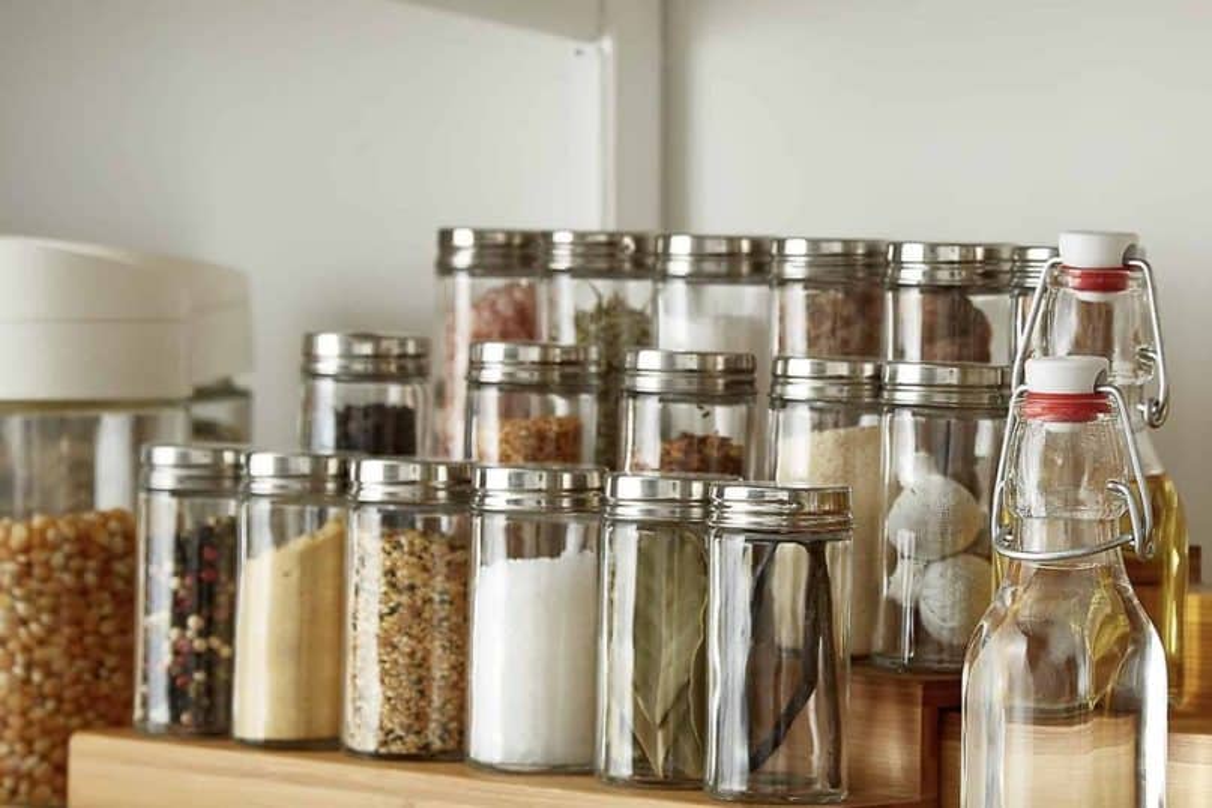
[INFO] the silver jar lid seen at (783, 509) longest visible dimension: 0.045 m
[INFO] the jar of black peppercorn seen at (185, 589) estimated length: 0.106 m
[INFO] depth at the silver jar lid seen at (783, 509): 1.053 m
